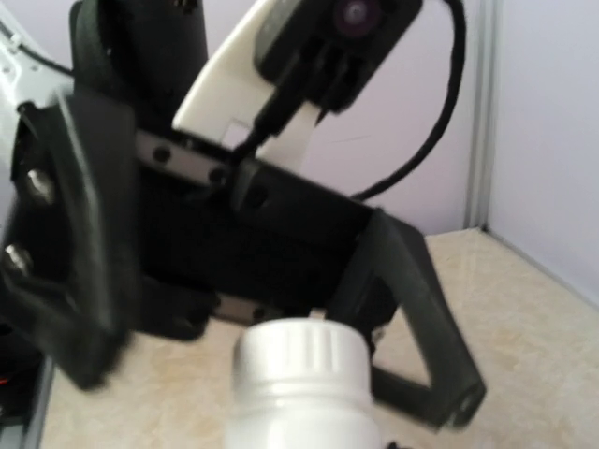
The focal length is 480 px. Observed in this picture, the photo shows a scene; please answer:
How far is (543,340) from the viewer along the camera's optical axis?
0.542 metres

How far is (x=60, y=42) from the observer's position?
1.974ft

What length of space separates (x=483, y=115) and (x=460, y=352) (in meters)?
0.791

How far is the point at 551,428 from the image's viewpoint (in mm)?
413

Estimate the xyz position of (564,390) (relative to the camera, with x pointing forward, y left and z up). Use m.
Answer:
(0.458, -0.291, -0.179)

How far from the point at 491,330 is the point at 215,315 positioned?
497 mm

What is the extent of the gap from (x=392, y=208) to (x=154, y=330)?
742 millimetres

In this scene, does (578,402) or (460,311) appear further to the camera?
(460,311)

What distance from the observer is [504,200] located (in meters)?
0.834

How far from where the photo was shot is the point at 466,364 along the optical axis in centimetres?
11.8

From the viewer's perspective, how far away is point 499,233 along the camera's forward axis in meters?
0.865

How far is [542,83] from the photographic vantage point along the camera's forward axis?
683 millimetres

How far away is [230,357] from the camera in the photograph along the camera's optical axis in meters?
0.545

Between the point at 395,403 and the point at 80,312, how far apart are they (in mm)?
99

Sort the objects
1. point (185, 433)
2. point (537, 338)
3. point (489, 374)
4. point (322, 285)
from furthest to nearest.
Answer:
point (537, 338), point (489, 374), point (185, 433), point (322, 285)

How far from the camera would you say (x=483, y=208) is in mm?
888

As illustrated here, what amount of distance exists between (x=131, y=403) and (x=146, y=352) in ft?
0.290

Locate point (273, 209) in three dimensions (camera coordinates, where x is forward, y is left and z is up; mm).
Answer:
(154, 7, 5)

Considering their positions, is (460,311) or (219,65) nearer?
(219,65)

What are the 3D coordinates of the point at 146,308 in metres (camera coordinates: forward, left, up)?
(0.147, 0.047, -0.027)

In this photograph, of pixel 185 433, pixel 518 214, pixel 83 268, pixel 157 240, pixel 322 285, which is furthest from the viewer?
pixel 518 214

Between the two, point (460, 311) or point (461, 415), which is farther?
point (460, 311)

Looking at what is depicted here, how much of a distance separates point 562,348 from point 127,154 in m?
0.577
